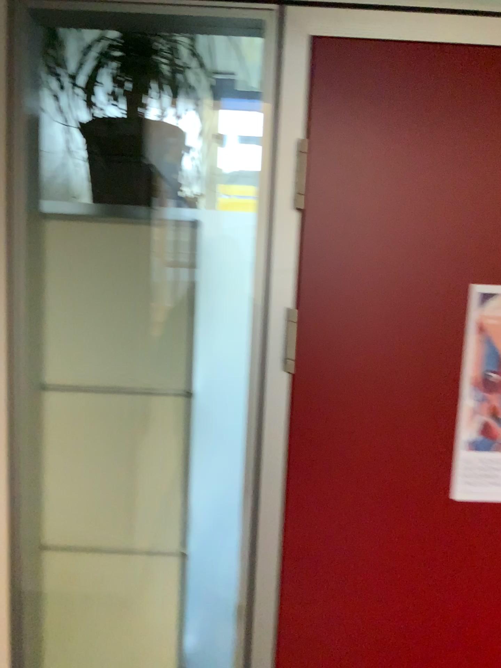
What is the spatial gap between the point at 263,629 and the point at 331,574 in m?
0.17

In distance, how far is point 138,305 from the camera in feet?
3.76

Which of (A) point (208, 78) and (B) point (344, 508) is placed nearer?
(B) point (344, 508)

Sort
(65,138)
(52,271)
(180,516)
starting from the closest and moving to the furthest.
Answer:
(52,271)
(180,516)
(65,138)

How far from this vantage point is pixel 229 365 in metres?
1.13

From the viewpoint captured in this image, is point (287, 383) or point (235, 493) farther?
point (235, 493)

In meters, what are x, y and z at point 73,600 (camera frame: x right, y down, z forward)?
(-0.39, 0.60, 1.21)

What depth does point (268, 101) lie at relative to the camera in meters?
1.01

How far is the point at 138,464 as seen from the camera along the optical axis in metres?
1.18

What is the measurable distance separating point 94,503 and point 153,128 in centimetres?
84

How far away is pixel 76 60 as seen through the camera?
126 cm

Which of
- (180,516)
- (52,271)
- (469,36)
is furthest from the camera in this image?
(180,516)

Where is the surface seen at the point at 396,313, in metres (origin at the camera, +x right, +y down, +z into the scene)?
(0.27, -0.03, 1.03)

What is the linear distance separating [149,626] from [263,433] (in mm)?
534

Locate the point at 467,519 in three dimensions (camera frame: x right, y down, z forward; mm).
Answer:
(423, 374, 1076)

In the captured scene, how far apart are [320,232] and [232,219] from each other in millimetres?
185

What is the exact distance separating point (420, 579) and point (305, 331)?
540 millimetres

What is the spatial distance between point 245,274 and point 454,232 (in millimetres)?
399

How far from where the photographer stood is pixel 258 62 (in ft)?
3.46

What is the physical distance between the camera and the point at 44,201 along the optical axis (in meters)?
1.14

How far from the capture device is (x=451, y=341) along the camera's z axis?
104 cm

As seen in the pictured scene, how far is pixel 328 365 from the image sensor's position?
1046 mm
